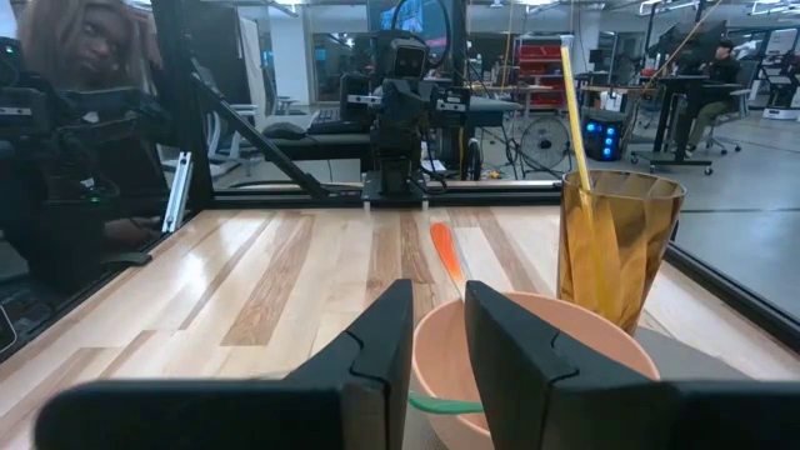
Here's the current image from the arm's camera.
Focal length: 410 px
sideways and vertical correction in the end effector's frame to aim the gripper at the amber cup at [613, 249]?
Right: 14.8 centimeters, down: 6.5 centimeters.

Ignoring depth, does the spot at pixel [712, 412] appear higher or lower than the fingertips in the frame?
Lower.

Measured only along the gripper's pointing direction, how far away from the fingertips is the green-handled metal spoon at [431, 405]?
7.5 centimeters.

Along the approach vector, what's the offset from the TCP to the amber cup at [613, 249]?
18.2 centimeters.

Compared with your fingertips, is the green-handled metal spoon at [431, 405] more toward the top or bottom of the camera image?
Bottom.

